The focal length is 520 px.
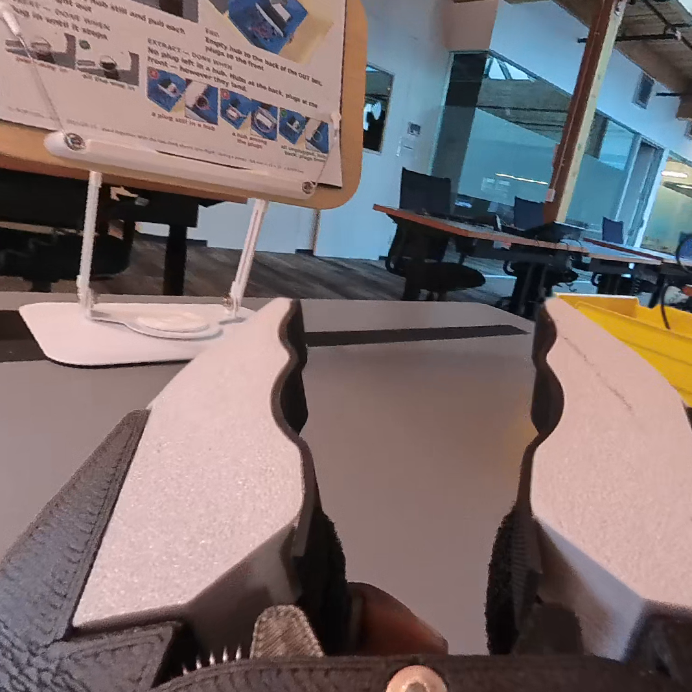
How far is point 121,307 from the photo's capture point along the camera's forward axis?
576 mm

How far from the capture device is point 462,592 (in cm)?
24.5

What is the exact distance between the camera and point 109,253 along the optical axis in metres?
1.949

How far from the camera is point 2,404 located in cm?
36.0

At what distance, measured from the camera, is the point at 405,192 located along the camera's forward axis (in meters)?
3.244

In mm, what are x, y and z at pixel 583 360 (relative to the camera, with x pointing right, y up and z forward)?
(47, -3, 96)

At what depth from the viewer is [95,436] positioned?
0.339 m

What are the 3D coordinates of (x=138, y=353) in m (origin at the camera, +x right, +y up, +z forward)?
(-0.165, -0.005, 0.461)

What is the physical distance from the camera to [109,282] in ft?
10.948

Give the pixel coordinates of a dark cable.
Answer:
(675, 258)

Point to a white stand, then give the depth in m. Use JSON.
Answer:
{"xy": [129, 335], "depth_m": 0.499}

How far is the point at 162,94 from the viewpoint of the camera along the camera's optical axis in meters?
0.447
